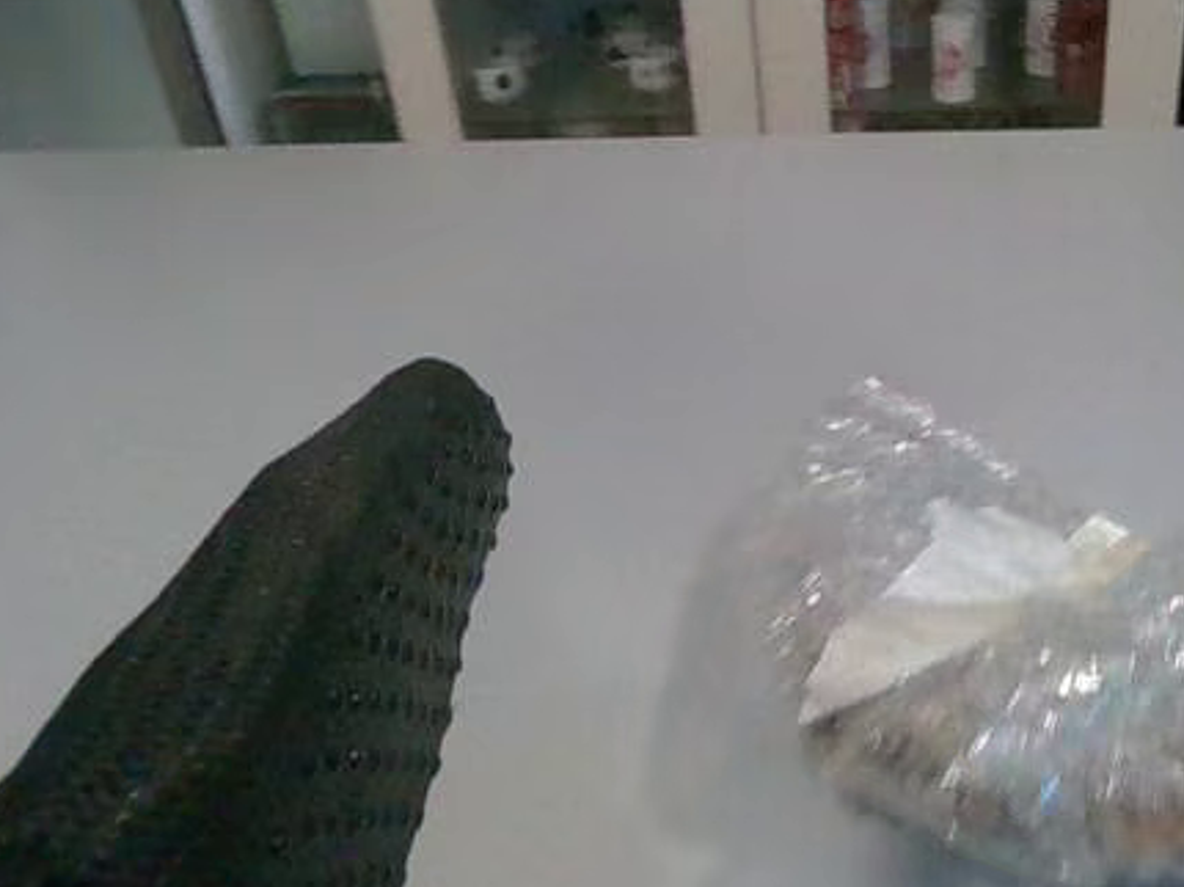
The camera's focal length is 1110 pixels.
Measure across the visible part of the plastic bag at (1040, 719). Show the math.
True size ≈ 6.8 cm
Opposite edges: (977, 857), (1127, 535)
Apparent size = √((1127 - 977)² + (857 - 535)²) = 355 px
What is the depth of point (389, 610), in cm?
7.3
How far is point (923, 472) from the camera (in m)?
0.274
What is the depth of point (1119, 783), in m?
0.177
